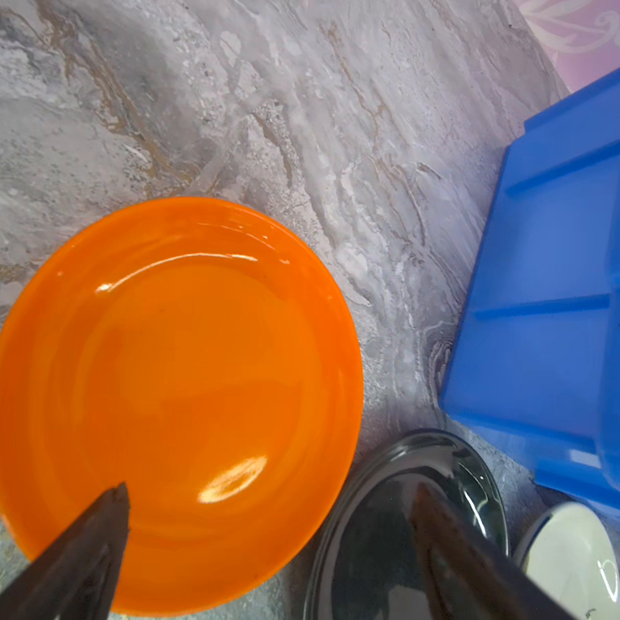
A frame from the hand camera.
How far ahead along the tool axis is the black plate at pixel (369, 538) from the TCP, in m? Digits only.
0.045

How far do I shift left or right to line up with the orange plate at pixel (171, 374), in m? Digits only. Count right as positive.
-0.040

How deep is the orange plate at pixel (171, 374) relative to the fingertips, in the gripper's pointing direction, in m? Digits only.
0.051

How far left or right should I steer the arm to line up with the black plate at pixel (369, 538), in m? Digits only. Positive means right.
0.050

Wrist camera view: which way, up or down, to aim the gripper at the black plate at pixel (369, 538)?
down

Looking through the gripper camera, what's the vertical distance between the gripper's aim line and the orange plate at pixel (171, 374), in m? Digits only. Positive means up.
0.001

